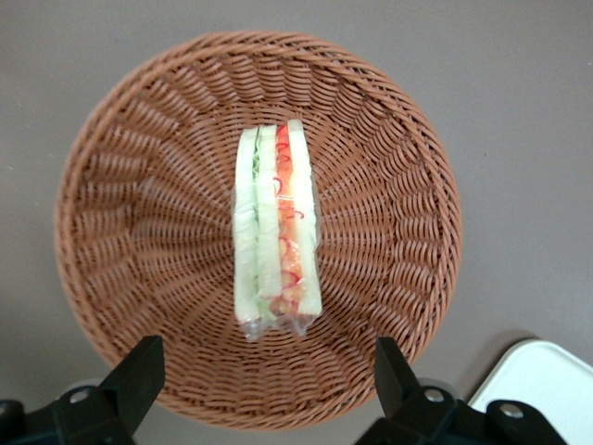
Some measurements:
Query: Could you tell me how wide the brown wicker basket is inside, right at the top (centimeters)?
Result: 27.5cm
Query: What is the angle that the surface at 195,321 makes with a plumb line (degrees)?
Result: 87 deg
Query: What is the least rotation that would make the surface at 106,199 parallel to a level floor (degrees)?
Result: 59 deg
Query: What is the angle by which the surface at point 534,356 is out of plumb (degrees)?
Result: 86 deg
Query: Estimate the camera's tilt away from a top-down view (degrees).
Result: 6 deg
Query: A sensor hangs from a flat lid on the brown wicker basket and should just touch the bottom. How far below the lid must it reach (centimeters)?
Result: 4.6cm
